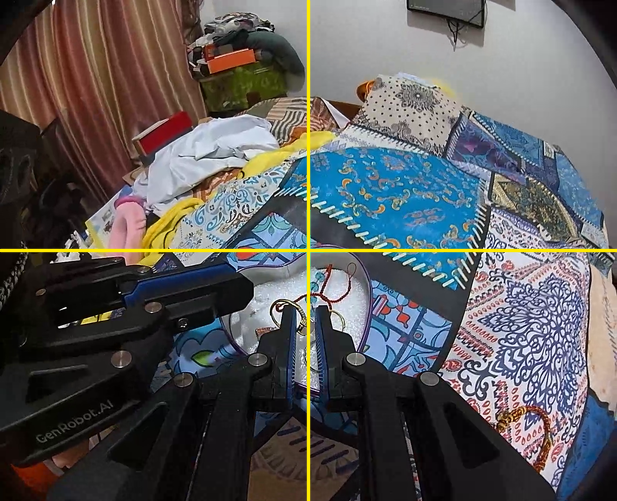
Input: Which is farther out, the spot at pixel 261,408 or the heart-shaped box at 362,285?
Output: the heart-shaped box at 362,285
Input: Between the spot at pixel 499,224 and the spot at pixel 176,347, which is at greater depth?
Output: the spot at pixel 499,224
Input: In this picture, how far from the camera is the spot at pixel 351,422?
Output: about 0.108 meters
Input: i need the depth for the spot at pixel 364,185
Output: about 0.241 meters
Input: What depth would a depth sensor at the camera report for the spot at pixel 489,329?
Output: about 0.123 meters
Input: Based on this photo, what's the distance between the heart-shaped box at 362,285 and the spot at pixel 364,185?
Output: about 0.132 meters
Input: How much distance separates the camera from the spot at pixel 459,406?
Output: about 0.049 meters
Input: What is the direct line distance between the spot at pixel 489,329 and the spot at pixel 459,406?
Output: about 0.113 meters
